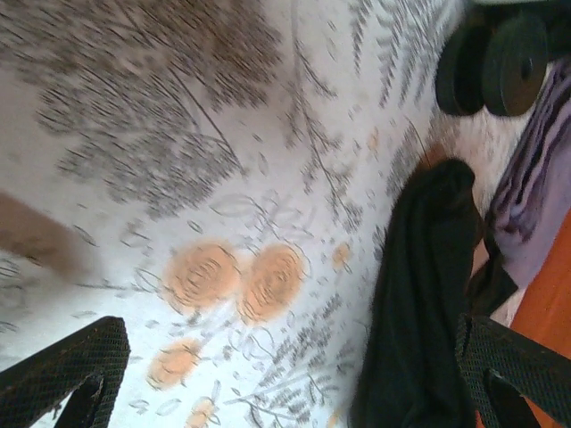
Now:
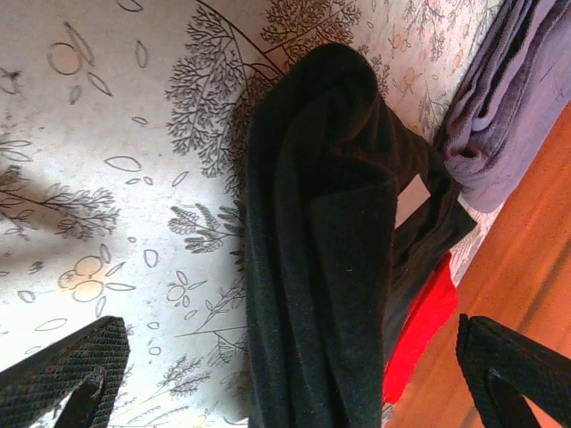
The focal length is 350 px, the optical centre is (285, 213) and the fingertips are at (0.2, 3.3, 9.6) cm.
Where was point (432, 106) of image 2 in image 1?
[484, 194]
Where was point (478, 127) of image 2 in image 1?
[515, 212]
